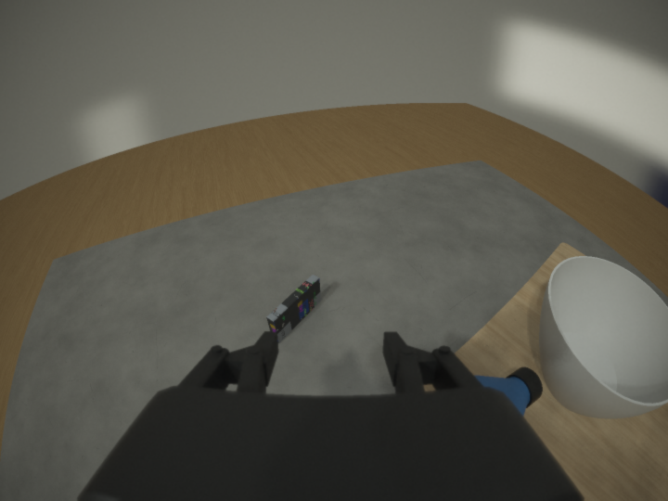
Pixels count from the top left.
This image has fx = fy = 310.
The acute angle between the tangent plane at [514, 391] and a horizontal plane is 31°.
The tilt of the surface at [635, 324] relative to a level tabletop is 67°.
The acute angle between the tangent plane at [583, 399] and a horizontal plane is 70°.
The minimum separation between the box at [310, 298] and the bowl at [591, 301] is 19.6 centimeters.
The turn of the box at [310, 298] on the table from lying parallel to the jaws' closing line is 55°.
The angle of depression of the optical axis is 39°.
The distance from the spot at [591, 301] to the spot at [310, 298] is 28.8 centimeters.
